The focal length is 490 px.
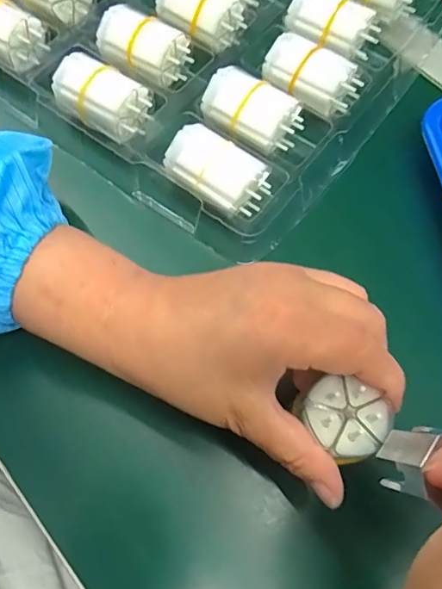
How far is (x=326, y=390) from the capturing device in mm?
223

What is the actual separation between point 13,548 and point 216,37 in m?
0.385

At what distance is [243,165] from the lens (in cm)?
29.3

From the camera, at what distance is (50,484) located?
41.0 centimetres

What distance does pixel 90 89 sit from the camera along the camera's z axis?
30.7cm

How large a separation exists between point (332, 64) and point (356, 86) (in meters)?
0.036

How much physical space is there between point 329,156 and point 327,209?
0.123ft

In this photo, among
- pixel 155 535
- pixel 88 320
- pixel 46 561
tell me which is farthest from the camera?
pixel 155 535

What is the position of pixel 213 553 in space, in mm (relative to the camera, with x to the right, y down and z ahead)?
(-7, 222, 413)

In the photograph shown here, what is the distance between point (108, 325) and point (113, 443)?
24.3 centimetres

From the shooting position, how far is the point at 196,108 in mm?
327

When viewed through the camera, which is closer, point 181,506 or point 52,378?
point 52,378

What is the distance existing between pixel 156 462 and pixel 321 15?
15.24 inches

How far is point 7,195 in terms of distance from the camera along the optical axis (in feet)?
0.730

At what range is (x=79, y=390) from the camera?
0.944 feet

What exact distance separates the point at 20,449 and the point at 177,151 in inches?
11.07

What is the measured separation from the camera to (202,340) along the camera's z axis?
20.1 cm

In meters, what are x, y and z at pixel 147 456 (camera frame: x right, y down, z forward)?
(-0.066, 0.146, 0.433)

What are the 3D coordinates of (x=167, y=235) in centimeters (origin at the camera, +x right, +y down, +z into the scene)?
(-3.5, -3.9, 31.9)

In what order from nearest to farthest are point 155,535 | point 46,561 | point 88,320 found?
point 88,320 < point 46,561 < point 155,535

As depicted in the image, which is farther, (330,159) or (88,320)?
(330,159)

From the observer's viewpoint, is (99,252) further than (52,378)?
No

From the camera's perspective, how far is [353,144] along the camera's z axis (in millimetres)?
348
